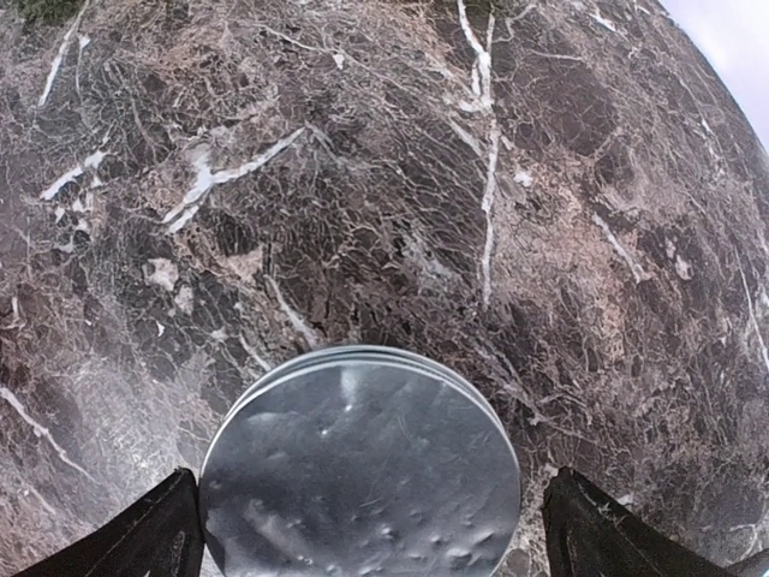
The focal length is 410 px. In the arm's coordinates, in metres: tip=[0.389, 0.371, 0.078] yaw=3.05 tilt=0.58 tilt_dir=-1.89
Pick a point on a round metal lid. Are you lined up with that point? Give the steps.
Round metal lid: pixel (362, 462)
Going straight down, the gripper lands at: (374, 498)
Offset right in the picture ≈ -0.004 m
Offset up in the picture ≈ 0.012 m
Picture right, in the arm's axes = (cos(yaw), sin(yaw)) = (cos(3.05), sin(3.05)) = (-0.996, 0.091)
Picture up, in the arm's axes = (-sin(yaw), cos(yaw)) = (-0.091, -0.996)
Move = offset right × picture right + offset up × picture up = -0.004 × (-0.996, 0.091) + 0.012 × (-0.091, -0.996) = (0.003, -0.012) m
New position = tip + move = (0.389, 0.371) + (0.003, -0.012) = (0.392, 0.359) m
Distance to move = √(0.003² + (-0.012)²) = 0.012 m
Lined up (within 0.02 m)? 0.012 < 0.02, so yes
